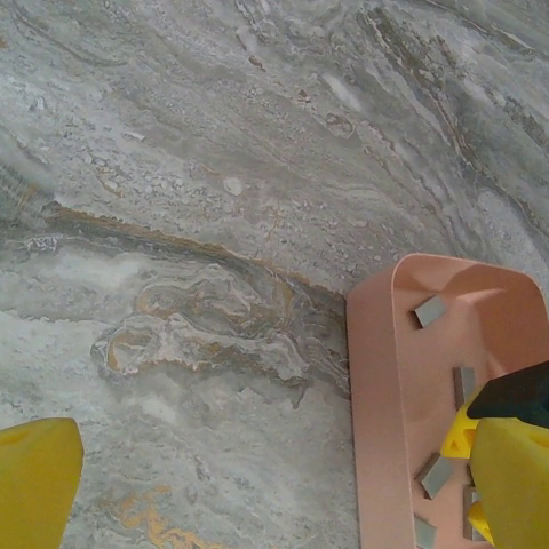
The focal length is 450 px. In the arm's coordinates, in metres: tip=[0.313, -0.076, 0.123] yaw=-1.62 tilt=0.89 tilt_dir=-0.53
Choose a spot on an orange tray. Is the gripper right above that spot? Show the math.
Orange tray: at (494, 331)
Spot straight below the gripper: (144, 431)
Gap right in the picture ≈ 0.222 m
Gap up in the picture ≈ 0.060 m
Picture right, in the arm's axes = (cos(yaw), sin(yaw)) = (cos(-1.62), sin(-1.62)) = (-0.049, -0.999)
Picture up, in the arm's axes = (-sin(yaw), cos(yaw)) = (0.999, -0.049)
Move = gap right * picture right + gap up * picture up = 0.222 * (-0.049, -0.999) + 0.060 * (0.999, -0.049) = (0.049, -0.225) m
Goal = tip + move = (0.313, -0.076) + (0.049, -0.225) = (0.362, -0.301) m
Length of the move = sqrt(0.049^2 + (-0.225)^2) = 0.230 m
Lined up (within 0.02 m)? 0.230 >= 0.02, so no
